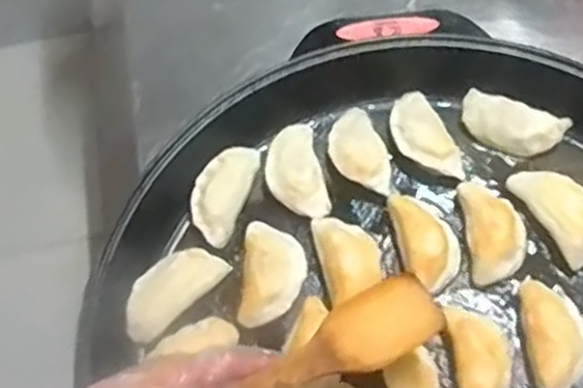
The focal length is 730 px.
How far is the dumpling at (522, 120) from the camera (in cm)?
68.0
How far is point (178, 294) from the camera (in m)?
0.61
